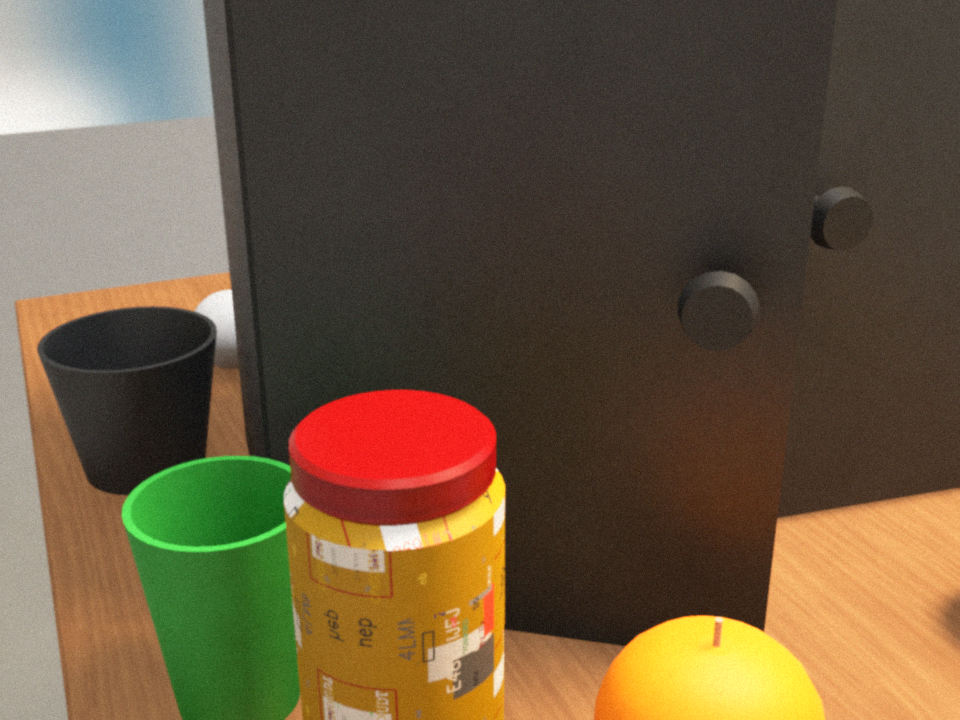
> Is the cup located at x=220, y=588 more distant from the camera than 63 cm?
no
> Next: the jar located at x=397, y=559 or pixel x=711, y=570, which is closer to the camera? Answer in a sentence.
Pretty sure it's the jar located at x=397, y=559.
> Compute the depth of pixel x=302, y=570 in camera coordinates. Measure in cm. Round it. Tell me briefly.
Depth: 34 cm.
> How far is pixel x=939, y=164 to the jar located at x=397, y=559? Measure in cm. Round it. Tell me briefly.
Around 34 cm.
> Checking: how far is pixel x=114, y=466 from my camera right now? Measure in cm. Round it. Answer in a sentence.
I'd say 60 cm.
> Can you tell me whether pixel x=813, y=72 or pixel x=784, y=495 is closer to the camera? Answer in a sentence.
The nearer one is pixel x=813, y=72.
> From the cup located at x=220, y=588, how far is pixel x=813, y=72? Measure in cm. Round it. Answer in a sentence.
The distance is about 27 cm.
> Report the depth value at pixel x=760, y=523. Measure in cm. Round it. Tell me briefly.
Looks like 45 cm.
